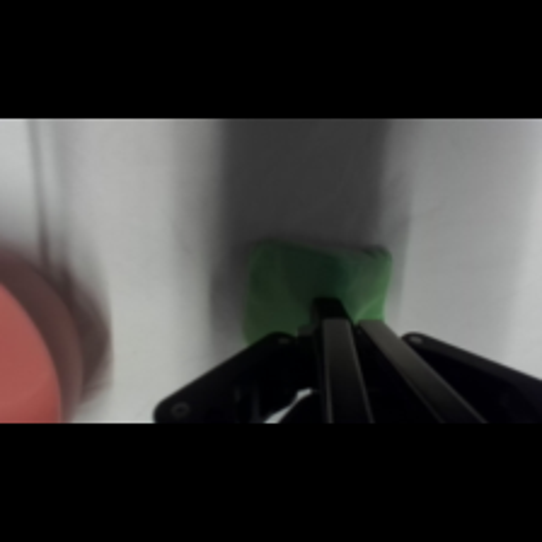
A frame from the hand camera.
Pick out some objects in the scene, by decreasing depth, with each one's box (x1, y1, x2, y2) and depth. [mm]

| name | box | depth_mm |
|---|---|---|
| red bowl | [0, 286, 63, 423] | 191 |
| red bowl | [0, 252, 82, 423] | 168 |

